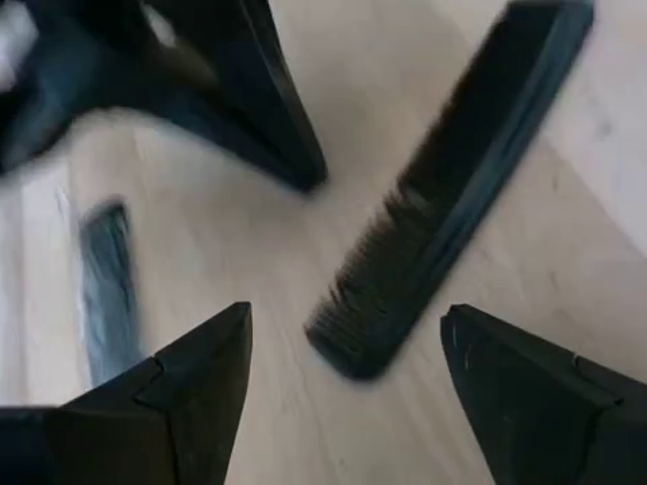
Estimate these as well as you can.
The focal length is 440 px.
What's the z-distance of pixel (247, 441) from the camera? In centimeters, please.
13.8cm.
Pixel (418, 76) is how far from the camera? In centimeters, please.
14.8cm.
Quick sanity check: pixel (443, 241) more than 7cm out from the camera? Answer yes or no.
Yes.
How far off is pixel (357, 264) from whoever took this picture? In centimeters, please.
13.8cm.
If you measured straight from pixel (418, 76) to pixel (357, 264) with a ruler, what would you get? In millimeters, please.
66mm.
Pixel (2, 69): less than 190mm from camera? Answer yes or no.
No.
